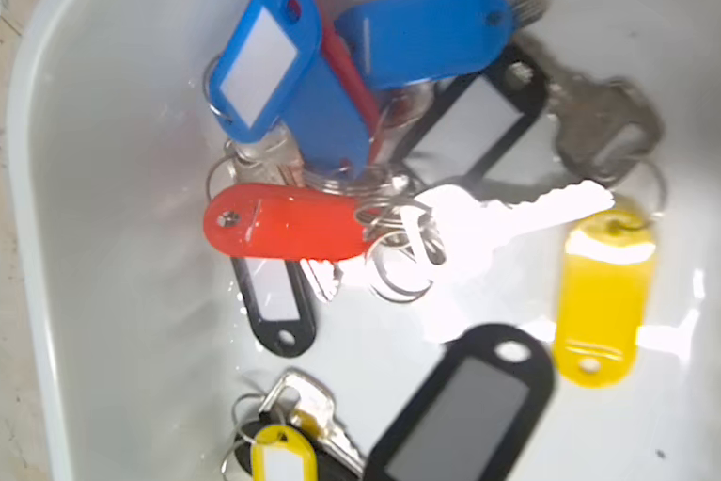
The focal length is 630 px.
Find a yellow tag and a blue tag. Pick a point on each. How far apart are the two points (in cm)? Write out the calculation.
Yellow tag: at (609, 249), depth: about 16.2 cm
Blue tag: at (428, 33), depth: about 15.4 cm
Offset in the image plane: about 6.9 cm
Depth offset = 16.2 - 15.4 = 0.8 cm
Total distance = sqrt(offset in the image plane^2 + depth offset^2) = sqrt(6.9^2 + 0.8^2) = 6.9 cm
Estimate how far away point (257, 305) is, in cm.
18.9
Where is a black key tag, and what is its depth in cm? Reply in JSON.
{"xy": [271, 280], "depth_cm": 18.4}
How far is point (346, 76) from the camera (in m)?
0.157
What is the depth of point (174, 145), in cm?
17.0
